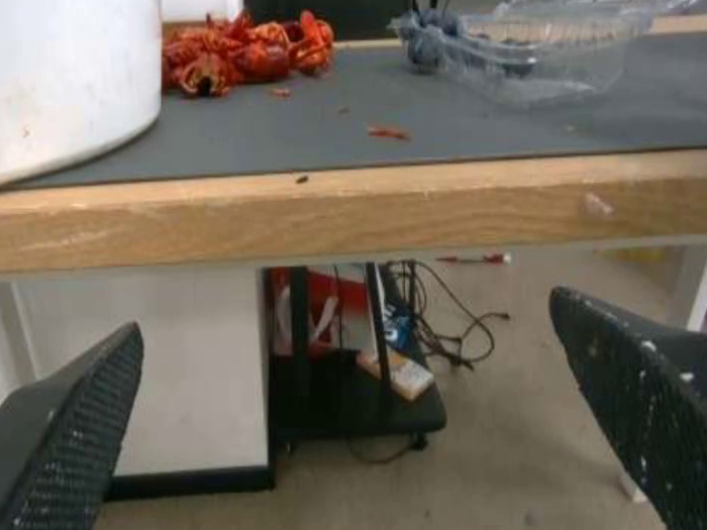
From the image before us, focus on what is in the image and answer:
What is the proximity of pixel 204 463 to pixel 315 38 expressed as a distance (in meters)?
0.866

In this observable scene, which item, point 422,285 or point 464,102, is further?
point 422,285

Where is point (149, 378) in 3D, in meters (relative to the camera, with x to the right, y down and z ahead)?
(-0.428, 0.178, 0.988)

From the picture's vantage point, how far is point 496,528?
3.532 feet

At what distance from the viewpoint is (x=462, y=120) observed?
0.951 ft

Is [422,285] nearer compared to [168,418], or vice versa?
[168,418]

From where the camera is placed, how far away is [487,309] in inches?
69.21

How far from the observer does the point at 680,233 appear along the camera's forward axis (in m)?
0.230

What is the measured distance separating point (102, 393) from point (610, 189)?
0.207m

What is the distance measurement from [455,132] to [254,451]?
0.935m

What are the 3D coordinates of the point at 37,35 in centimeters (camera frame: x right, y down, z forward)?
(-13.0, -7.1, 18.9)

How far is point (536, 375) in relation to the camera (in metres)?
1.488

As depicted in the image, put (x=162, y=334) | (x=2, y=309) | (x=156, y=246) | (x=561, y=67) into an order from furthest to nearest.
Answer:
(x=162, y=334), (x=2, y=309), (x=561, y=67), (x=156, y=246)

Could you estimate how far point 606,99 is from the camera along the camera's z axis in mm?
326

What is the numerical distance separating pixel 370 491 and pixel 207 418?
0.393 meters

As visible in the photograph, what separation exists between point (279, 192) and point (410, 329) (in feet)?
4.268

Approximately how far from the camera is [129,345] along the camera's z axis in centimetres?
10.8

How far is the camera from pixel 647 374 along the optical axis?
0.300ft

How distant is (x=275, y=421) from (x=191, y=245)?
1.005 metres

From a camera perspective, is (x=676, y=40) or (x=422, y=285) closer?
(x=676, y=40)

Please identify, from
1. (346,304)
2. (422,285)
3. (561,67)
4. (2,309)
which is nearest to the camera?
(561,67)

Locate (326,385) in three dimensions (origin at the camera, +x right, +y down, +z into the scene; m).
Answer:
(-0.072, 0.234, 1.269)

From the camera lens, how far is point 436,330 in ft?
5.381
